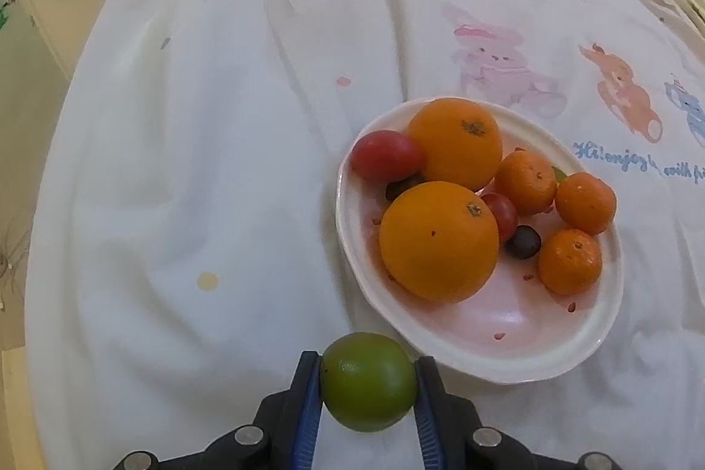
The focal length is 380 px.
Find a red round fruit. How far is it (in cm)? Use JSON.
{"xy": [382, 156], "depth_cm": 19.8}
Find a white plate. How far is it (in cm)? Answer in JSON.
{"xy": [514, 332], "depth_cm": 21.0}
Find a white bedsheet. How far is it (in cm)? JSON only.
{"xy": [270, 16], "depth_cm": 25.7}
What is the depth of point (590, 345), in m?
0.189
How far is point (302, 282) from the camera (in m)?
0.188
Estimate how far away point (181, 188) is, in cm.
18.1
